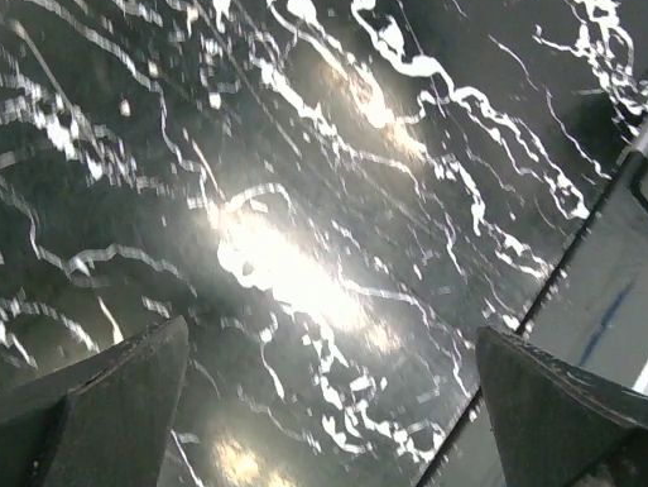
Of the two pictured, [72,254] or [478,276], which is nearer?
[72,254]

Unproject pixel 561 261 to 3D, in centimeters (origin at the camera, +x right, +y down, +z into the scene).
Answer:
(18.3, 1.4, 37.2)

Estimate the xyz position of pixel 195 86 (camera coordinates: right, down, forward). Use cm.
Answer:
(-7.3, -8.9, 28.6)

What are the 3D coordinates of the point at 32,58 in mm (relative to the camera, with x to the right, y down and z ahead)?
(-150, -95, 261)

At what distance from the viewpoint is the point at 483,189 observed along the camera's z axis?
1.137 ft

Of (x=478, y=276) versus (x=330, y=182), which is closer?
(x=330, y=182)

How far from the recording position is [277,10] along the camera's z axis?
0.987 feet

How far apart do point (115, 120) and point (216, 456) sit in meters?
0.200

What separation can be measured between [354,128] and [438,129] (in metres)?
0.062

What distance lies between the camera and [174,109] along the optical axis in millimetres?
283

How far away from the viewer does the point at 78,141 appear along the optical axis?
268 mm

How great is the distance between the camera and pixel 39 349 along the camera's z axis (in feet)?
0.856

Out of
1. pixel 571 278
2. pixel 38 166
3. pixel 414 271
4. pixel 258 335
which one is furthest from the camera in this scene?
pixel 571 278

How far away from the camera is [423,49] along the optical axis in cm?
33.2

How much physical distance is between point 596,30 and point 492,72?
106mm

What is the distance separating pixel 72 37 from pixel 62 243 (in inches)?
4.27

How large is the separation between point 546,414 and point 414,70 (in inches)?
10.86

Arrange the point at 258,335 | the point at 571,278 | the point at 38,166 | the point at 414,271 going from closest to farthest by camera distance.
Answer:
the point at 38,166, the point at 258,335, the point at 414,271, the point at 571,278

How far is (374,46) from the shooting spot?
321 mm

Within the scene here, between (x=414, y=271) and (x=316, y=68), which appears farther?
(x=414, y=271)

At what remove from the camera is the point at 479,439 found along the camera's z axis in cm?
34.4

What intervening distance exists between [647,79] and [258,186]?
0.333m

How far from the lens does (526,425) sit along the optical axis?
0.109m
